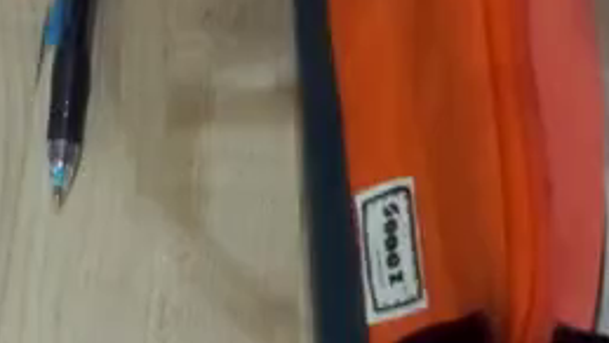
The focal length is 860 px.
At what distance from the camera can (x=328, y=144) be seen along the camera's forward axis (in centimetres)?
28.7

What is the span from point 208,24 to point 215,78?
0.068ft

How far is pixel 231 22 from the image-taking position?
0.305m

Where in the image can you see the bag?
(454, 97)

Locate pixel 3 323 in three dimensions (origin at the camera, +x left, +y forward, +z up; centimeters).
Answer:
(9.4, 26.4, -4.7)

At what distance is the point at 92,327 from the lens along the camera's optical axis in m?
0.264

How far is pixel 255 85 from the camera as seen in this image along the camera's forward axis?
296mm

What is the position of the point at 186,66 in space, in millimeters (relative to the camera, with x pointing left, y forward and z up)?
(40, 298, 35)

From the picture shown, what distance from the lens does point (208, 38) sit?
0.302 m

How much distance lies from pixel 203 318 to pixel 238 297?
1.3 centimetres

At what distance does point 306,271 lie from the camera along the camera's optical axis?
27.3cm

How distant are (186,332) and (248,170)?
57 millimetres

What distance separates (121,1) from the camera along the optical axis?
1.007ft

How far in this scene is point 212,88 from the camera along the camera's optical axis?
29.6 centimetres
